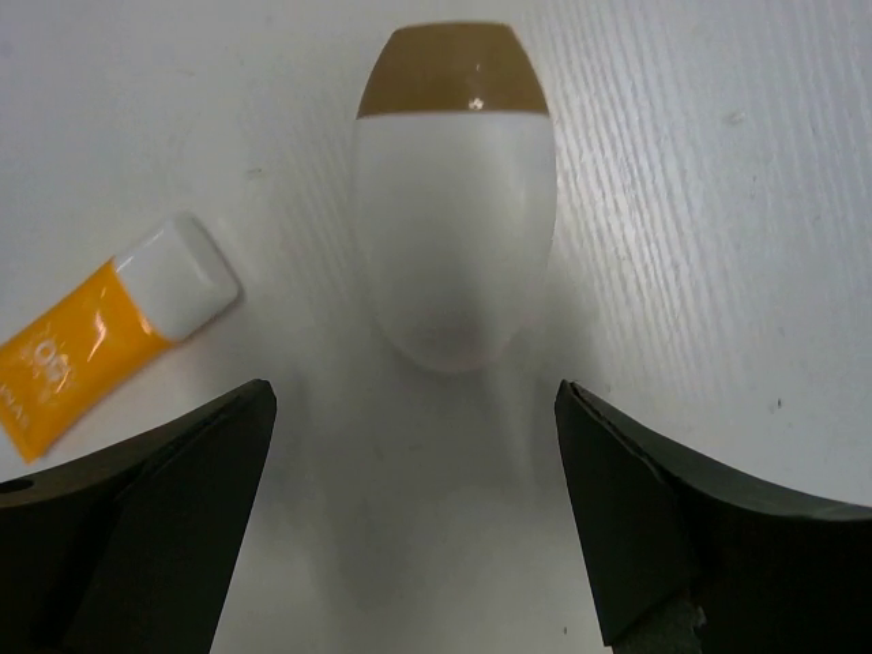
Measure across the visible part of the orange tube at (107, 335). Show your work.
Real span ≈ 3.4 cm
Opposite edges: (72, 291), (136, 372)
Apparent span = √((136 - 72)² + (372 - 291)²) = 103 px
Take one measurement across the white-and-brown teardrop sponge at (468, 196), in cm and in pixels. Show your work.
Real span ≈ 5.8 cm
Opposite edges: (358, 199), (557, 194)
Apparent span = √((557 - 358)² + (199 - 194)²) = 199 px
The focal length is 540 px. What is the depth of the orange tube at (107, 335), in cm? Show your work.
Depth = focal length × real span / apparent span = 540 × 3.4 / 103 = 17.8 cm
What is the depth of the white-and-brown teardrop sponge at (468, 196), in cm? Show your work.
Depth = focal length × real span / apparent span = 540 × 5.8 / 199 = 15.7 cm
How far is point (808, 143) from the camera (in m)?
0.15
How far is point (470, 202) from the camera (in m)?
0.15
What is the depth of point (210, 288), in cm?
17.3
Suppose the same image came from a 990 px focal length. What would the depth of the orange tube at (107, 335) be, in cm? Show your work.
Depth = focal length × real span / apparent span = 990 × 3.4 / 103 = 32.7 cm
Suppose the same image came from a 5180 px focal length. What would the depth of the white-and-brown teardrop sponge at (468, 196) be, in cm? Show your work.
Depth = focal length × real span / apparent span = 5180 × 5.8 / 199 = 151.0 cm
